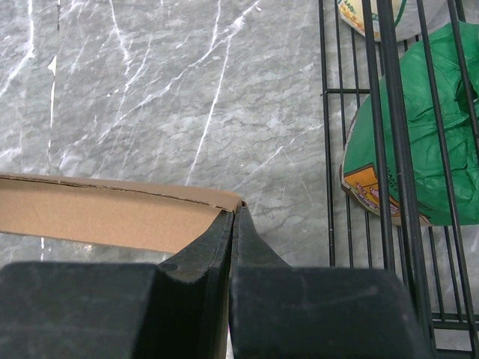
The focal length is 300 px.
From the tips of the fingers, how far is it to the green bag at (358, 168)? Tell me briefly. Answer: Close to 11.7 centimetres.
